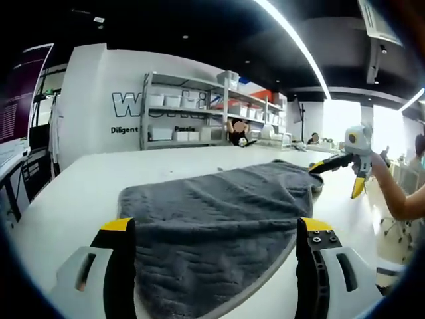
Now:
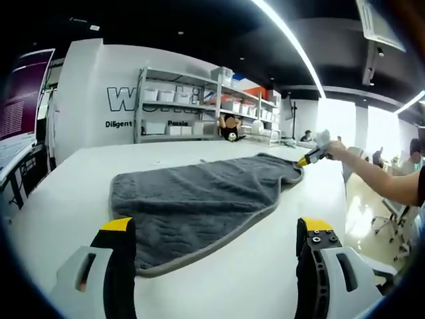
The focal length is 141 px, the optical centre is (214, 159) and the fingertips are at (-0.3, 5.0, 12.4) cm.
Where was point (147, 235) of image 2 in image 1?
[178, 276]
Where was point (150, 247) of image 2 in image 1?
[185, 294]
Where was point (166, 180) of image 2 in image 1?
[185, 195]
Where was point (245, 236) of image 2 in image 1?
[290, 260]
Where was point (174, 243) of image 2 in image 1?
[215, 285]
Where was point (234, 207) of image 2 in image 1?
[273, 226]
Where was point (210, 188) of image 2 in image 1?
[237, 203]
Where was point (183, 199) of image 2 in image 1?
[210, 219]
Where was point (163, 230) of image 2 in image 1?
[196, 266]
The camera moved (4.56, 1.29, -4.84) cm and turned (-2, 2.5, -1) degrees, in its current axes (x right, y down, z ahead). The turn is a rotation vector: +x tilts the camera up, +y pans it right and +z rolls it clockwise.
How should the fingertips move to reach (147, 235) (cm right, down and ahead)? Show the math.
Same point in image 1: (178, 276)
Lens distortion: too large to triangulate
Depth ≈ 15.4 cm
Right of the camera ≈ -9.0 cm
Down from the camera ≈ 10.2 cm
From the fingertips = (right, down, depth) - fingertips = (-9.0, 10.2, 15.4) - (-0.3, 5.0, 12.4) = (-8.7, 5.2, 3.0) cm
Is that point where the fingertips would close? no
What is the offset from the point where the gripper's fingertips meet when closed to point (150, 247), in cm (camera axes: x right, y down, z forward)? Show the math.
Same point in image 1: (185, 294)
Lens distortion: too large to triangulate
Depth ≈ 13.5 cm
Right of the camera ≈ -7.9 cm
Down from the camera ≈ 10.8 cm
From the fingertips = (right, down, depth) - fingertips = (-7.9, 10.8, 13.5) - (-0.3, 5.0, 12.4) = (-7.6, 5.8, 1.1) cm
Is that point where the fingertips would close? no
